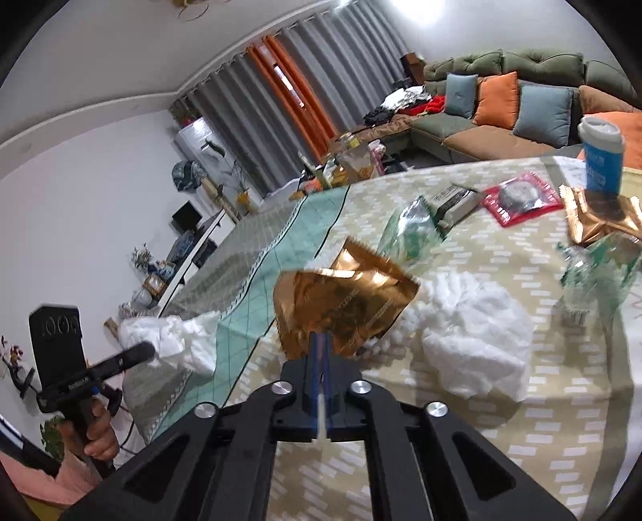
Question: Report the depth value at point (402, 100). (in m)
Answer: 2.04 meters.

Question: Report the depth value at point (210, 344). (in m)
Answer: 0.21 meters.

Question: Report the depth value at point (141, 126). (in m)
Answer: 2.18 meters.

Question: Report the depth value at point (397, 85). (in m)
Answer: 2.42 meters.

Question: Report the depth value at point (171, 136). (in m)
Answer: 2.73 meters.

